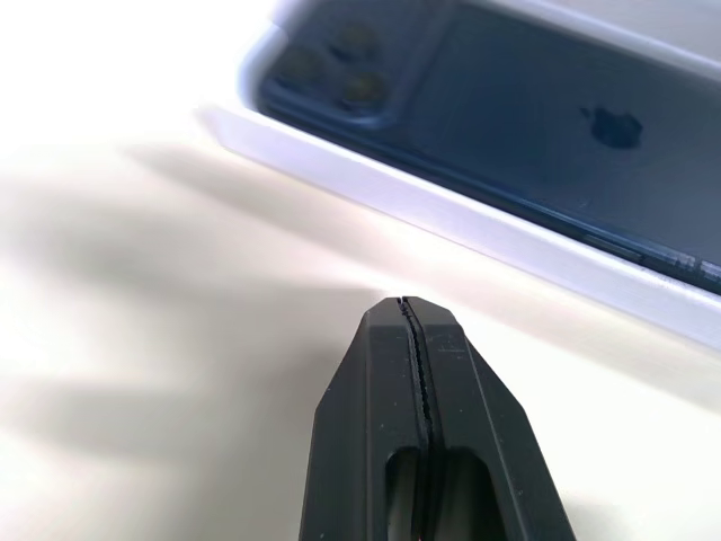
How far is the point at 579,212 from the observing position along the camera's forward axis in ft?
0.363

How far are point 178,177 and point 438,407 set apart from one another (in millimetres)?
95

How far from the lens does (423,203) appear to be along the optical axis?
0.355ft

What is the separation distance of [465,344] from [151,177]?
3.85 inches

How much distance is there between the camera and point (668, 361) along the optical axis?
0.359 ft

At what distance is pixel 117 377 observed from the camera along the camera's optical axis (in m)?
0.102

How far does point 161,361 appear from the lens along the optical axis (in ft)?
0.340

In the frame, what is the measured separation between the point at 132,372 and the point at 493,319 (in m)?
0.086

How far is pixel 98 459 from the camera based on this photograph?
0.312ft

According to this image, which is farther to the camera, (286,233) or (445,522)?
(286,233)

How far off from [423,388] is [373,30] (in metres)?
0.103

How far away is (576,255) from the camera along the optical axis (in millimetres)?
102

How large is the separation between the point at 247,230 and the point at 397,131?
0.047 meters

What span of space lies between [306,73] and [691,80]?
0.359ft

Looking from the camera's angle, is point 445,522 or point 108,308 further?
point 108,308

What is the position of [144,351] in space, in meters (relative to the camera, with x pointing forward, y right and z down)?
(0.105, -0.051, 0.019)

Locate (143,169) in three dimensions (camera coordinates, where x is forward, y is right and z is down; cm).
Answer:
(12.4, -6.1, -2.9)

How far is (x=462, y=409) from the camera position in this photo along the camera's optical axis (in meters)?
0.061

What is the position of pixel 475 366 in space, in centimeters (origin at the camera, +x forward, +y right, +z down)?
(6.8, 1.7, 1.5)

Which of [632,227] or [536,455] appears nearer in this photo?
[536,455]

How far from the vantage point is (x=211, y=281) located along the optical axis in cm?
11.1
